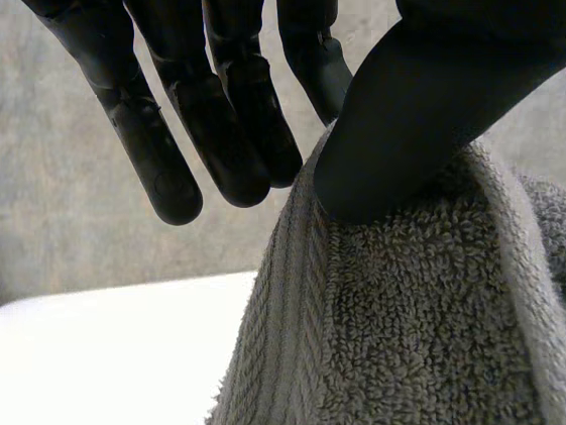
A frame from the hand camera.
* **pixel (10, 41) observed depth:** 0.591 m.
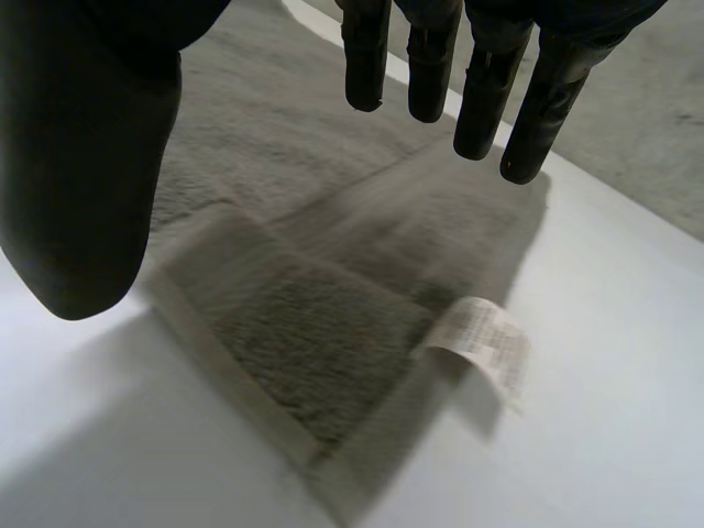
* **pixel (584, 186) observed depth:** 0.523 m.
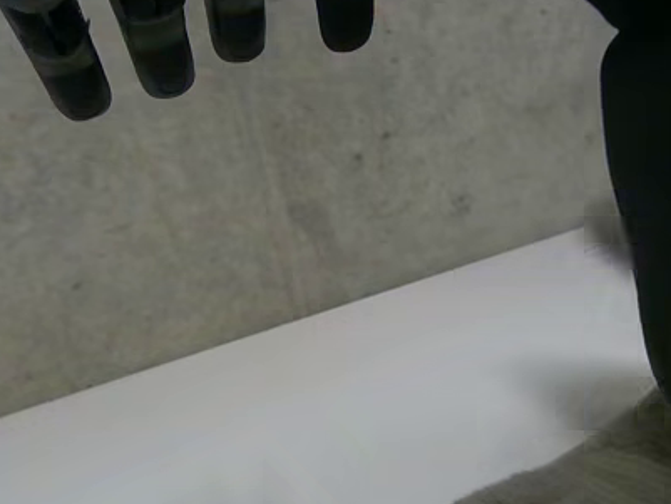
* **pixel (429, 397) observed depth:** 0.474 m.
